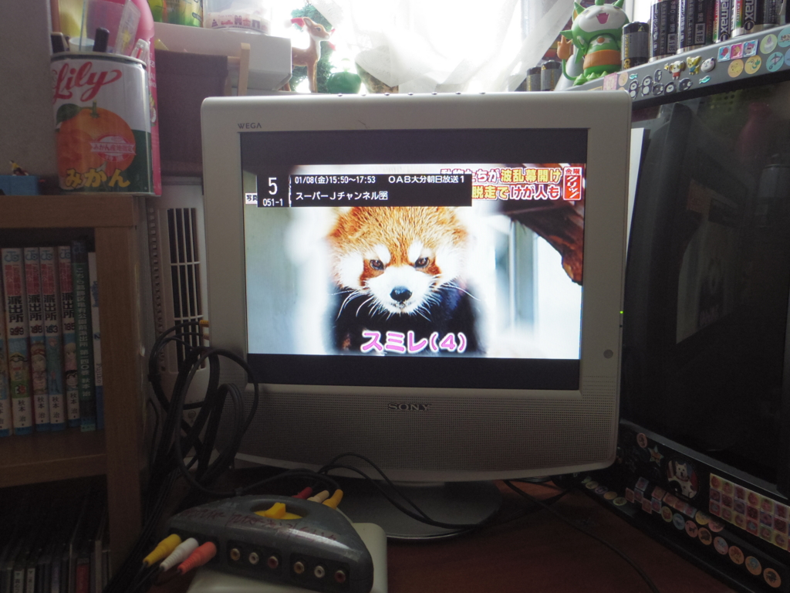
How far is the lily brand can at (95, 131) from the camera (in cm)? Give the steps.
Opposite edges: (98, 53), (106, 191)
Physical size ≈ 12.2 cm
Apparent size = √((106 - 98)² + (191 - 53)²) = 138 px
Focal length ≈ 620 px
Depth = focal length × physical size / apparent size = 620 × 12.2 / 138 = 54.8 cm
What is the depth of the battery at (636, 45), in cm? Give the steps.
Opposite edges: (634, 21), (634, 66)
Physical size ≈ 4.6 cm
Apparent size = 66 - 21 = 45 px
Depth = focal length × physical size / apparent size = 620 × 4.6 / 45 = 63.4 cm
